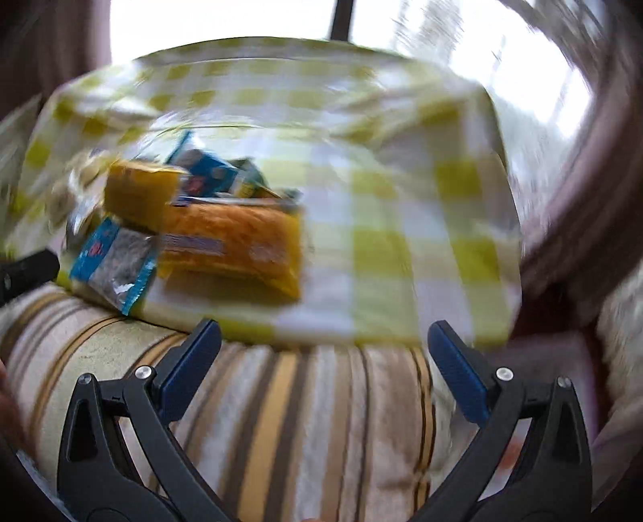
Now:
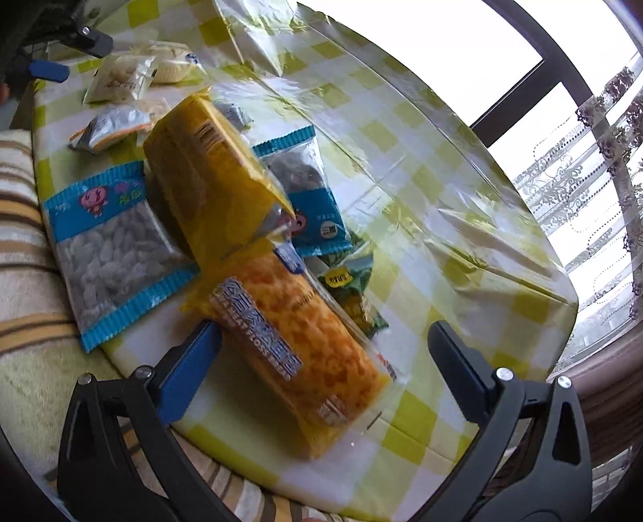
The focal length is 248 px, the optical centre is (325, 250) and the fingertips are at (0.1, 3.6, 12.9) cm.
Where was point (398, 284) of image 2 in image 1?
[312, 171]
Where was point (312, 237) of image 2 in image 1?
[214, 183]
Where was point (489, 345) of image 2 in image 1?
[426, 168]
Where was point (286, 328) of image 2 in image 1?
[203, 231]
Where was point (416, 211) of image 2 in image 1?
[306, 122]
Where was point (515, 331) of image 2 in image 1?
[440, 144]
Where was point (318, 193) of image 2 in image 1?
[203, 159]
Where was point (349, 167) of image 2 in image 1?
[237, 131]
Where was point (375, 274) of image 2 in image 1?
[282, 174]
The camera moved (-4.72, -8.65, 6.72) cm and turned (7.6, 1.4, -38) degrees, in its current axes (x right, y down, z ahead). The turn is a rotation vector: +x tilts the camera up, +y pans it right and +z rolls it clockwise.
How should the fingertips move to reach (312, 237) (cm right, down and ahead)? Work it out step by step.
In image 1: (214, 183)
Lens distortion: too large to triangulate
Estimated depth ≈ 17.2 cm
Right of the camera = (x - centre x) · depth / focal length = (312 - 325) · 17.2 / 248 = -0.9 cm
Down from the camera = (y - centre y) · depth / focal length = (237 - 250) · 17.2 / 248 = -0.9 cm
From the fingertips = (right, down, depth) - fingertips = (-0.9, -0.9, 17.2) - (0.1, 3.6, 12.9) = (-1.0, -4.5, 4.3) cm
Between the fingers? no
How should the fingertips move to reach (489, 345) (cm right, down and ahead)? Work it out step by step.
In image 1: (426, 168)
Lens distortion: too large to triangulate
Estimated depth ≈ 23.5 cm
Right of the camera ≈ 19.8 cm
Down from the camera ≈ 11.5 cm
From the fingertips = (right, down, depth) - fingertips = (19.8, 11.5, 23.5) - (0.1, 3.6, 12.9) = (19.7, 7.9, 10.6) cm
Between the fingers? no
